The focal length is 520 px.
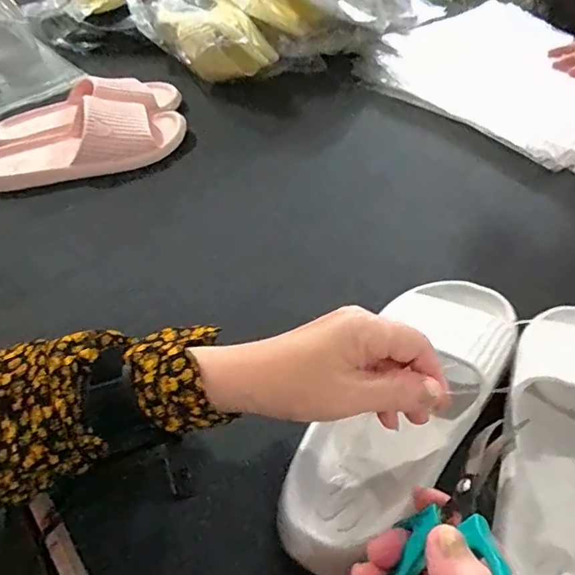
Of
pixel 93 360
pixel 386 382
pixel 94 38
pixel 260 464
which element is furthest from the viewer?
pixel 94 38

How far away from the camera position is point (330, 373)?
11.17 inches

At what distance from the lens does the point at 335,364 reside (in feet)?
0.934

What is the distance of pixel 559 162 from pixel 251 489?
0.514 meters

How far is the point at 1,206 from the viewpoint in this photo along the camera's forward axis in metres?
0.672

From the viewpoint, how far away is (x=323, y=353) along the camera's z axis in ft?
0.935

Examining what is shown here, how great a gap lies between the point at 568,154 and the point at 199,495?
0.557 m

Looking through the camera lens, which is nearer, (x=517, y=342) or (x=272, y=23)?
(x=517, y=342)

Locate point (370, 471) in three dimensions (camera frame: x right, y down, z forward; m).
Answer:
(0.058, 0.128, 0.364)

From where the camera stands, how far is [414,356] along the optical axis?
295 mm

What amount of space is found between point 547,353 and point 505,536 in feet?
0.428

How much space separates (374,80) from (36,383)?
2.120 ft

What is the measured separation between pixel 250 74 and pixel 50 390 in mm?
626

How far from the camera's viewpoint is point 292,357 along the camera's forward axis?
28.7 cm

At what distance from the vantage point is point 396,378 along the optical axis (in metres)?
0.287

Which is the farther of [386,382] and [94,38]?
[94,38]

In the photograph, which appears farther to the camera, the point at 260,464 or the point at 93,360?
the point at 260,464

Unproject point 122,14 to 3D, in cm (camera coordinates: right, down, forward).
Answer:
(-29.3, -48.4, 92.0)

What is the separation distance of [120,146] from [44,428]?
444mm

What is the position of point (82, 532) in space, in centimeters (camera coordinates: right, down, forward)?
(-14.1, 16.8, 36.2)

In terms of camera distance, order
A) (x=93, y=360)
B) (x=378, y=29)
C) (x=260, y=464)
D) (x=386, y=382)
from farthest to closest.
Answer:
(x=378, y=29) > (x=260, y=464) > (x=93, y=360) > (x=386, y=382)

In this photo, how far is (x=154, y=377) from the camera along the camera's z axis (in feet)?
1.014

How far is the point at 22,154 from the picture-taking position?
697mm
